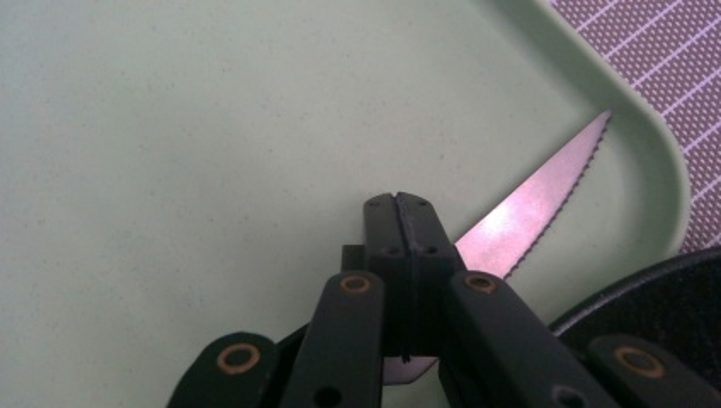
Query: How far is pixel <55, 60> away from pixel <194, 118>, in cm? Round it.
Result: Roughly 5 centimetres.
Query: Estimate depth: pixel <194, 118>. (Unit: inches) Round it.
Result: Approximately 5 inches.
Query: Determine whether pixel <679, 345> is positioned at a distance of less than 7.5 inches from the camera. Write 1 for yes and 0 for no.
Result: 1
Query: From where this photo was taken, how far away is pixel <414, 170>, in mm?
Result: The camera is 114 millimetres from pixel <414, 170>.
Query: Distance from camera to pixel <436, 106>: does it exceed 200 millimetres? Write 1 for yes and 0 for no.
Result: 0
